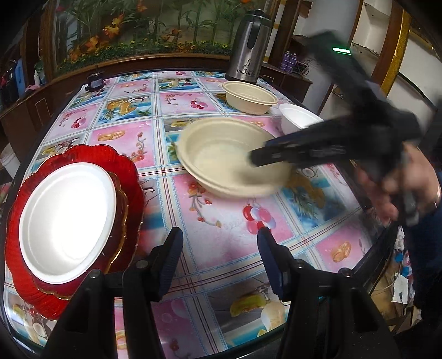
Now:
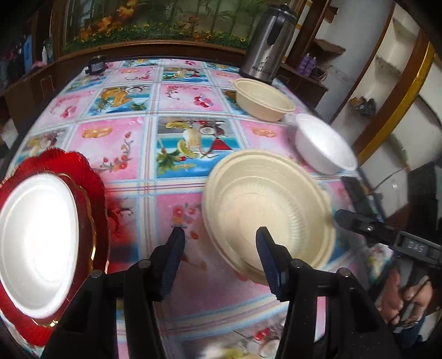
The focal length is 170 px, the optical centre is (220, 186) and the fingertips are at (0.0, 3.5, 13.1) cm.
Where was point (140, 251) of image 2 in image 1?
[165, 217]
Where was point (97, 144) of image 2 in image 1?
[114, 144]
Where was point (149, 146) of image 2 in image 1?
[160, 141]
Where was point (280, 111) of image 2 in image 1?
[265, 103]
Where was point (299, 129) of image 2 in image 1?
[283, 117]
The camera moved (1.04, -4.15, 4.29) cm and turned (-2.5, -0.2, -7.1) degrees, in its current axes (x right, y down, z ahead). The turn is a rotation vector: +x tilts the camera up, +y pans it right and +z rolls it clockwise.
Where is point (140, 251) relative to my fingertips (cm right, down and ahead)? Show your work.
Match in image 1: (165, 217)
Lens distortion: too large to triangulate
Estimated depth ≈ 13.9 cm
Right of the camera ≈ -7.5 cm
Down from the camera ≈ 6.1 cm
From the fingertips = (right, down, depth) - fingertips = (-7.5, 6.1, 13.9) - (0.0, 3.5, 13.1) = (-7.5, 2.6, 0.8) cm
Between the fingers? no
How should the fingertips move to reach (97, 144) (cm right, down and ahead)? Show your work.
Match in image 1: (114, 144)
Lens distortion: too large to triangulate
Estimated depth ≈ 19.3 cm
Right of the camera ≈ -17.9 cm
Down from the camera ≈ -6.2 cm
From the fingertips = (right, down, depth) - fingertips = (-17.9, -6.2, 19.3) - (0.0, 3.5, 13.1) = (-17.9, -9.7, 6.2) cm
Between the fingers? no
